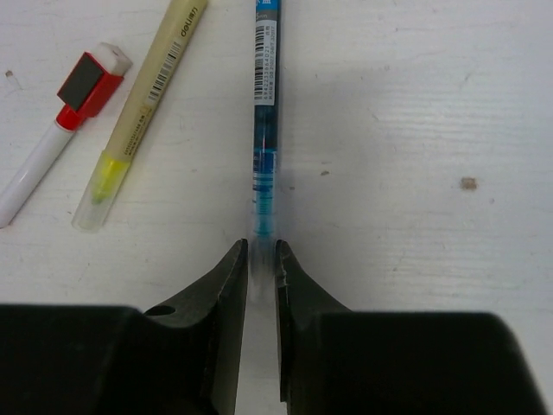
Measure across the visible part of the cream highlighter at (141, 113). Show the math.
True span ≈ 1.3 cm
Endpoints: (124, 105), (151, 118)
Span in the image = √((151 − 124)² + (118 − 105)²) = 30 px
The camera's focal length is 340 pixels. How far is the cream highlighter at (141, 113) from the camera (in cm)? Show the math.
Distance = focal length × true span ÷ span in the image = 340 × 1.3 ÷ 30 = 14.7 cm
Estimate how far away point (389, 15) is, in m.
0.121
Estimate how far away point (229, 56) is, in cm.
13.4
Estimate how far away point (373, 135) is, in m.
0.131
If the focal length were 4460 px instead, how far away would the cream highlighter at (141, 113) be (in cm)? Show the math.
Distance = focal length × true span ÷ span in the image = 4460 × 1.3 ÷ 30 = 193.3 cm
